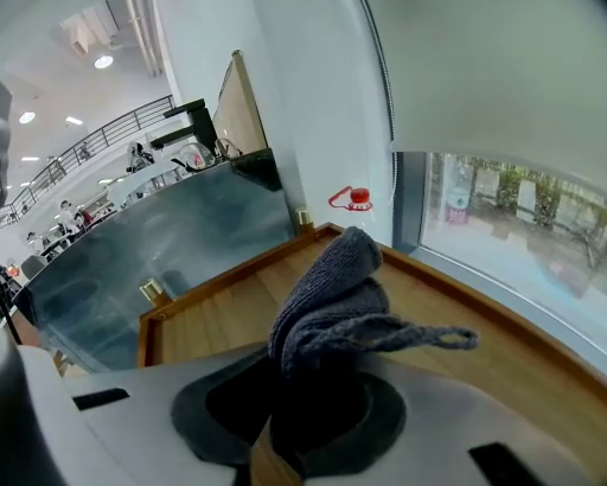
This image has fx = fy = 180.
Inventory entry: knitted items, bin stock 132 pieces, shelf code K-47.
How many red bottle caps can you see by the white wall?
Just one
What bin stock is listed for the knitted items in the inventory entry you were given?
The listed bin stock is 132 pieces.
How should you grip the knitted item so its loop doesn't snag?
Gently, keeping the loop clear of edges
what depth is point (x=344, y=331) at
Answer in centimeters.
7.5cm.
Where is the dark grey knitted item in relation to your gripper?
It is held between the jaws of your gripper, above the wooden surface.
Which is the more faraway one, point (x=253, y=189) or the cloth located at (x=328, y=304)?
Point (x=253, y=189).
